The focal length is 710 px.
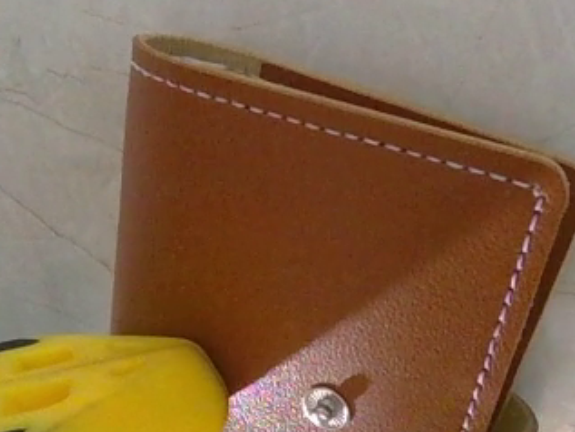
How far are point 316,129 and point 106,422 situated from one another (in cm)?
5.3

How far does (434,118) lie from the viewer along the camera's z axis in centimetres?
11.6

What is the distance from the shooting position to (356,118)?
0.335 ft

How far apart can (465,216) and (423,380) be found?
2.9 centimetres

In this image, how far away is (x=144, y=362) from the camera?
11.9 cm

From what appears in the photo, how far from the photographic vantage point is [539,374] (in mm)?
120

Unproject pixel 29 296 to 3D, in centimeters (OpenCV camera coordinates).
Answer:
(-6.1, 1.9, 17.0)

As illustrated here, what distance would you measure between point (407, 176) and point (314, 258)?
0.82 inches

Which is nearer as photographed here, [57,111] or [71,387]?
[71,387]

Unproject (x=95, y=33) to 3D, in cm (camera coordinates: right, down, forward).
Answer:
(-3.7, -3.5, 14.1)

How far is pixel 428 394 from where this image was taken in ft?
0.36

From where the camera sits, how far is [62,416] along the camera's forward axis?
0.10 meters

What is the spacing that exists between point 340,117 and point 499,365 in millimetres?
44

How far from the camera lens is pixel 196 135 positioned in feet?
0.38

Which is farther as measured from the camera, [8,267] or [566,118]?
[8,267]

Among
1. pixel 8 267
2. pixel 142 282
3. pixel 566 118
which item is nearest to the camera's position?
pixel 566 118

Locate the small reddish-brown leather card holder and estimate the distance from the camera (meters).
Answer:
[325, 247], 0.110 meters

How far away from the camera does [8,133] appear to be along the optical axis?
0.16 metres
